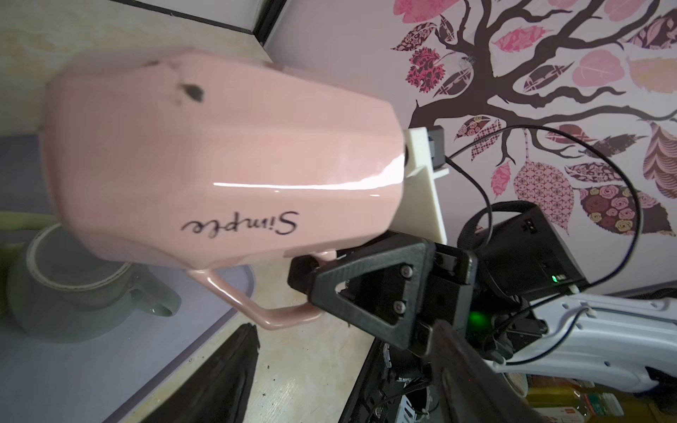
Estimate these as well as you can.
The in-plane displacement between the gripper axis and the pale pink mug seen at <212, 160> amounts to 1.3 inches left and 2.7 inches up.
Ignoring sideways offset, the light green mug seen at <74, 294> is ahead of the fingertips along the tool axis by 1.9 inches.
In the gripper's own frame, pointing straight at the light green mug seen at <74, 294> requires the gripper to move down.
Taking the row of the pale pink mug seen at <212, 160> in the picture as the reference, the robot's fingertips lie below it.
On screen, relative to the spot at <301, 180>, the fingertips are lower.
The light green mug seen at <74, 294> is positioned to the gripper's left.
